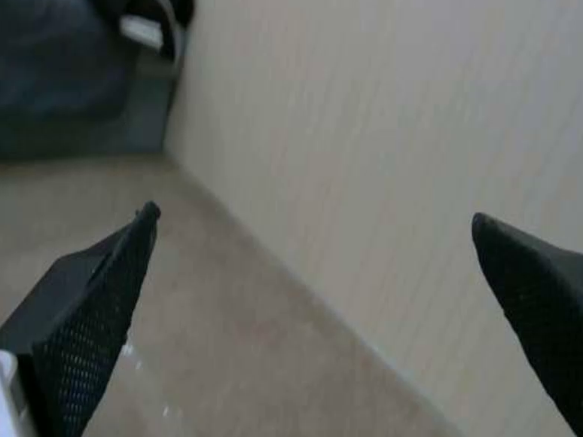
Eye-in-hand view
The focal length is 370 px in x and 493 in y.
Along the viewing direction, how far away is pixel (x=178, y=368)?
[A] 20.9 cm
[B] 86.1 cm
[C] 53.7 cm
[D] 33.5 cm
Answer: [C]
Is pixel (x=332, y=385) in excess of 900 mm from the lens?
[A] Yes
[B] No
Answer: [B]
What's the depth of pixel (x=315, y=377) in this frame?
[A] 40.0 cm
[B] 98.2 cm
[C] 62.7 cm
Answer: [C]
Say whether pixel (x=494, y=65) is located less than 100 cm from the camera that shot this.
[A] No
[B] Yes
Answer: [B]
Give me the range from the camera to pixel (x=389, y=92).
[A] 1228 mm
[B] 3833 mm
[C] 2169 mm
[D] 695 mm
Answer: [D]
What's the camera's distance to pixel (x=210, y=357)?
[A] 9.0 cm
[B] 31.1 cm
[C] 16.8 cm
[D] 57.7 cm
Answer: [D]
